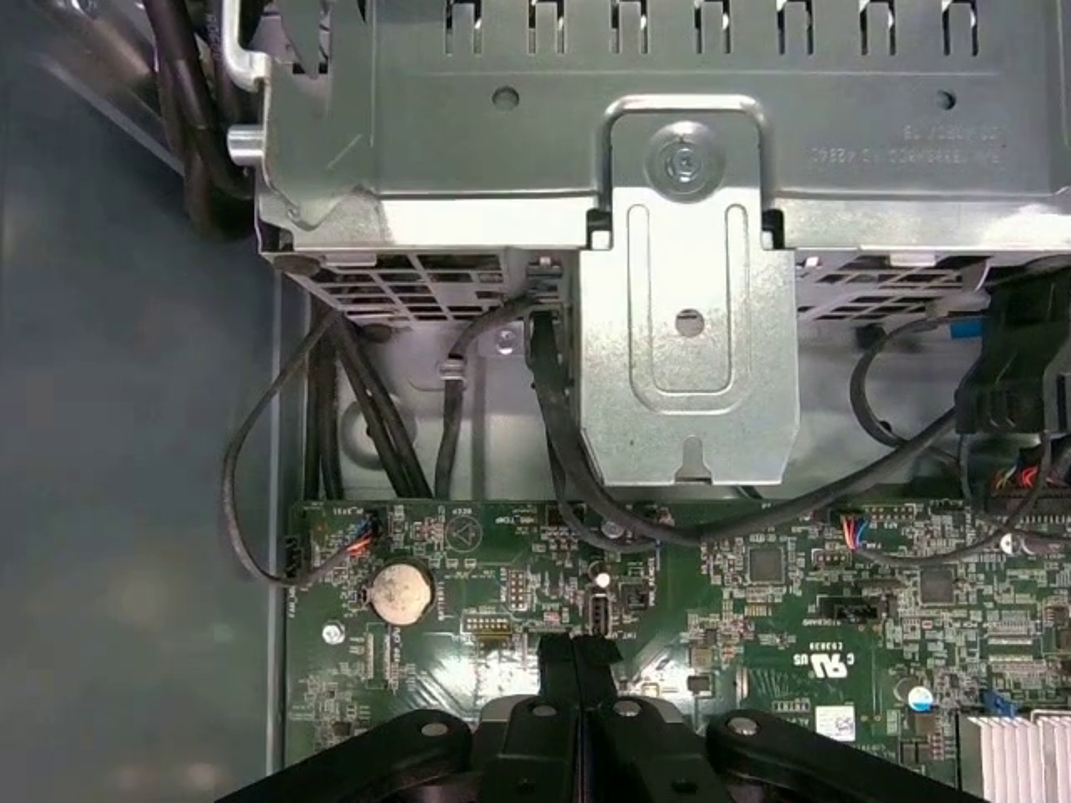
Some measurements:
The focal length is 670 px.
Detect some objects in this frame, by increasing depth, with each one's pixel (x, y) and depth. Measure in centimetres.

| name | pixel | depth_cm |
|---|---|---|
| silver screw | [743, 726] | 10.6 |
| black cable | [173, 29] | 12.3 |
| silver metal bracket | [688, 358] | 14.6 |
| silver screw | [683, 163] | 14.9 |
| black cable | [551, 385] | 15.8 |
| black plastic connector | [1019, 382] | 16.0 |
| black cable | [522, 305] | 19.7 |
| black cable | [1023, 509] | 21.3 |
| silver heat sink | [1004, 760] | 21.3 |
| black cable | [881, 432] | 21.3 |
| silver screw | [333, 633] | 22.2 |
| green circuit board | [785, 621] | 22.3 |
| black cable | [581, 531] | 22.4 |
| black cable | [387, 430] | 23.7 |
| silver screw | [506, 342] | 24.0 |
| black cable | [323, 363] | 24.3 |

